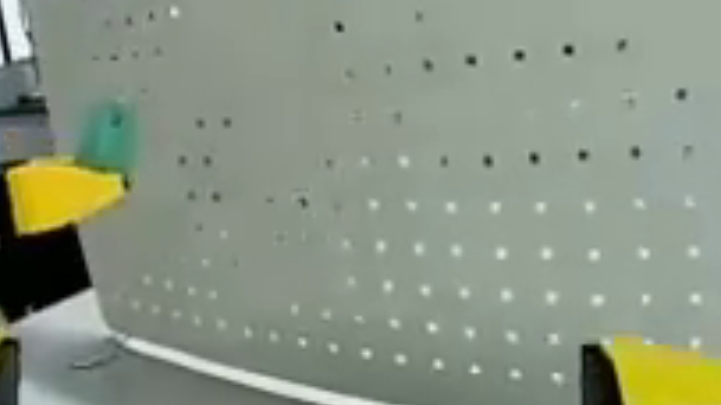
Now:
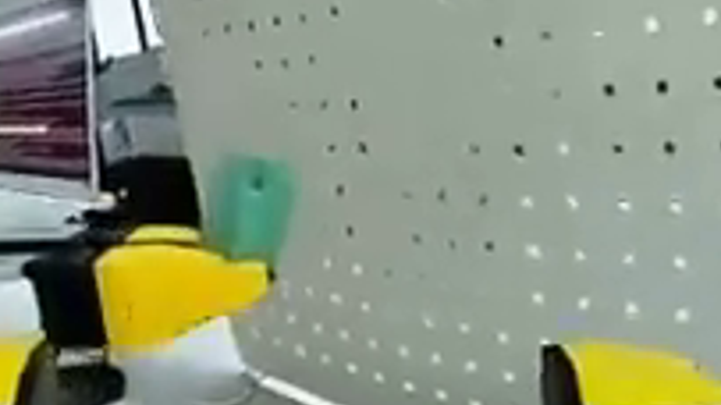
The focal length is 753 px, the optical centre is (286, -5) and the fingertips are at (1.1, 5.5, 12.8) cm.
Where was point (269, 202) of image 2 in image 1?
[123, 135]
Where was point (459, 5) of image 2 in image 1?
[308, 0]
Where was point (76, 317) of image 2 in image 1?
out of view
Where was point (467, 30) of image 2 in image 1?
[301, 20]
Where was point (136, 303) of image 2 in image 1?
[35, 200]
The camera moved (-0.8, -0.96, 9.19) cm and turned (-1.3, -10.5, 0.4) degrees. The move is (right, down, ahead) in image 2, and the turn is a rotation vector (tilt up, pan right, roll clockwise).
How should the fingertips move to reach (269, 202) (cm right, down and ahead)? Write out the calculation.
Match in image 1: (123, 135)
Lens distortion: small
Without the rotation = (123, 135) rotated by (1.3, 10.5, -0.4) degrees = (265, 115)
Disparity in y = 115 − 202 = -87 px
Pixels from centre = 115 − (-5) = 120 px
Depth = (focal length × move down − pixels from centre × move ahead) ÷ disparity = (753 × (-0.96) − 120 × 9.19) ÷ (-87) = (-722.88 − 1102.8) ÷ (-87) = -1825.68 ÷ (-87) = 21.0 cm
Right of the camera ≈ -0.5 cm
Down from the camera ≈ 5.9 cm
From the fingertips = (right, down, depth) − fingertips = (-0.5, 5.9, 21.0) − (1.1, 5.5, 12.8) = (-1.6, 0.4, 8.2) cm
Would the fingertips close on that exact spot? no
